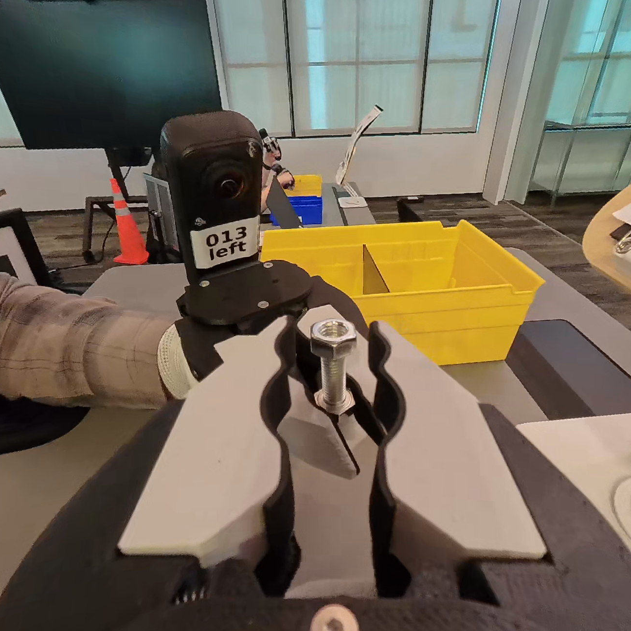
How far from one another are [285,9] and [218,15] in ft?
2.257

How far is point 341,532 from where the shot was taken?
26.7cm

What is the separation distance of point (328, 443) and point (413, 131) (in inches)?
217.30

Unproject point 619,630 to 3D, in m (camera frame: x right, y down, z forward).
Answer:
(0.042, 0.043, 0.047)

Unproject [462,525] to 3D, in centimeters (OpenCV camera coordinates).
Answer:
(2.5, 3.6, 6.1)

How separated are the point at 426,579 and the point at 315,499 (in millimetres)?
263

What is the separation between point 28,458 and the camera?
346 mm

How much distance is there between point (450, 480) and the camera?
0.070 m

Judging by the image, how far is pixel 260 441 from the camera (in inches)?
3.16

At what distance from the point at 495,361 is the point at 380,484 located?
1.374ft

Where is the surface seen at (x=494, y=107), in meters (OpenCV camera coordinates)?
(2.164, -2.430, 4.952)

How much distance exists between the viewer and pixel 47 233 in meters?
4.450

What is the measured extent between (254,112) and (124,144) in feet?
6.050

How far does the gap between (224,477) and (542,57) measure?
5693 mm

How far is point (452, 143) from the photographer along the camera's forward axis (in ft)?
16.709

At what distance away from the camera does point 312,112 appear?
16.131 feet

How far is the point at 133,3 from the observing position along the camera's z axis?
3137mm

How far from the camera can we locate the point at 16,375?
337 mm
